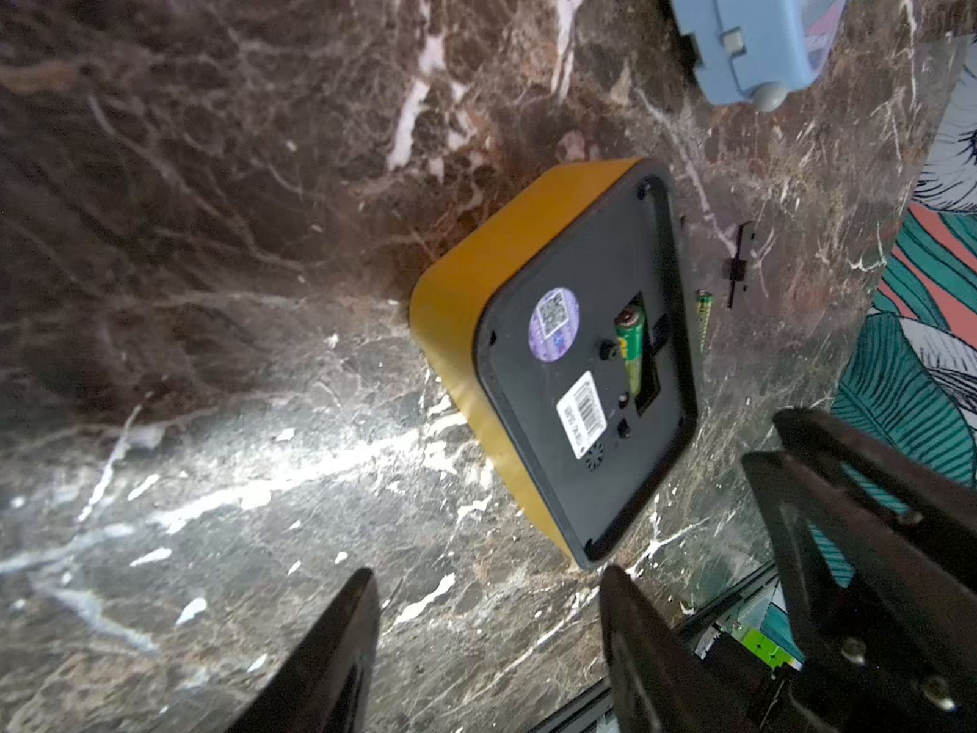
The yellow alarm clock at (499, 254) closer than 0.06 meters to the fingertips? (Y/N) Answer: N.
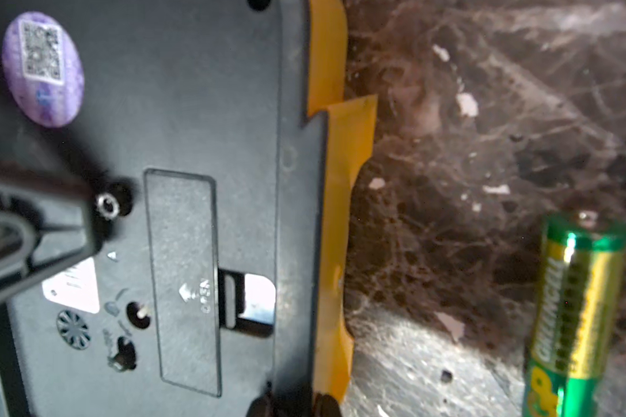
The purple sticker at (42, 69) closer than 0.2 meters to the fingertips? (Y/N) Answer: Y.
